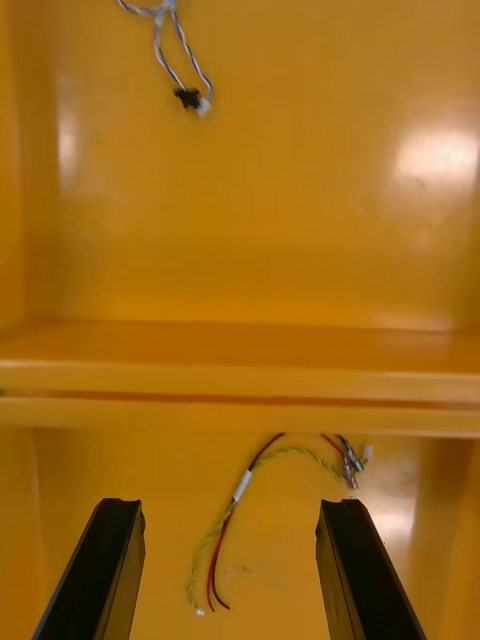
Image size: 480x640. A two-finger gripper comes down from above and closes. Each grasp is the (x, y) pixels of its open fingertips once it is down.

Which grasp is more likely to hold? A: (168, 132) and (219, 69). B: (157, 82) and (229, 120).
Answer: A

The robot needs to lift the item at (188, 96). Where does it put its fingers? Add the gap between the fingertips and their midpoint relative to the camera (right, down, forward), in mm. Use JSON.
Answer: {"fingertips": [[172, 125], [216, 78]], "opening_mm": 34, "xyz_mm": [-21, -119, 215]}

